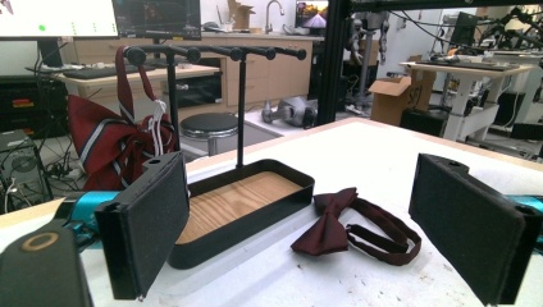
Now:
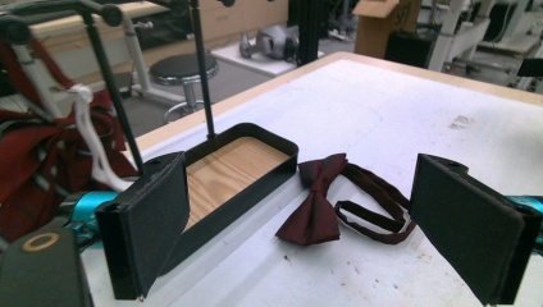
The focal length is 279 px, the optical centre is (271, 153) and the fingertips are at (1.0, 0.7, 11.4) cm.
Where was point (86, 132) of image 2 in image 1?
[156, 136]
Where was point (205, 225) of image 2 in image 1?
[226, 233]
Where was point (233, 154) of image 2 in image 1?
[257, 183]
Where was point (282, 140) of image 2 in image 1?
[300, 174]
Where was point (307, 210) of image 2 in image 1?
[320, 227]
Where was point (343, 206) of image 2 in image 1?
[352, 230]
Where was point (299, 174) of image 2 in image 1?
[313, 204]
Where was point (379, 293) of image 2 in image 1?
[383, 302]
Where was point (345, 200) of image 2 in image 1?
[354, 224]
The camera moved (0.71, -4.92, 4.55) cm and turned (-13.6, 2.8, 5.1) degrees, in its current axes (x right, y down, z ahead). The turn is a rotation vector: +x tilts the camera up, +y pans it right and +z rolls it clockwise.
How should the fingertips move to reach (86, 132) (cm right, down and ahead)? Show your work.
In image 1: (156, 136)
Lens distortion: small
With the camera's turn undone = (156, 136) rotated by (13.6, -2.8, -5.1) degrees = (130, 78)
Disparity in y = 78 - 132 = -54 px
Pixels from centre = 78 - 153 = -75 px
Depth = (focal length * move down - pixels from centre * move ahead) / disparity = (279 * (-4.92) - (-75) * 4.55) / (-54) = (-1372.68 - (-341.25)) / (-54) = -1031.43 / (-54) = 19.1 cm
Right of the camera = (x - centre x) * depth / focal length = (86 - 271) * 19.1 / 279 = -12.7 cm
Down from the camera = (y - centre y) * depth / focal length = (132 - 153) * 19.1 / 279 = -1.4 cm
Offset = (right, down, depth) - fingertips = (-12.7, -1.4, 19.1) - (1.0, 0.7, 11.4) = (-13.7, -2.1, 7.7) cm
Between the fingers? no
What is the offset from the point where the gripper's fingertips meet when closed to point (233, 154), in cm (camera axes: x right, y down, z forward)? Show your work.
In image 1: (257, 183)
Lens distortion: small
With the camera's turn undone = (257, 183) rotated by (13.6, -2.8, -5.1) degrees = (243, 118)
Disparity in y = 118 - 154 = -36 px
Pixels from centre = 118 - 153 = -35 px
Depth = (focal length * move down - pixels from centre * move ahead) / disparity = (279 * (-4.92) - (-35) * 4.55) / (-36) = (-1372.68 - (-159.25)) / (-36) = -1213.43 / (-36) = 33.7 cm
Right of the camera = (x - centre x) * depth / focal length = (233 - 271) * 33.7 / 279 = -4.6 cm
Down from the camera = (y - centre y) * depth / focal length = (154 - 153) * 33.7 / 279 = 0.1 cm
Offset = (right, down, depth) - fingertips = (-4.6, 0.1, 33.7) - (1.0, 0.7, 11.4) = (-5.6, -0.6, 22.3) cm
Between the fingers? no
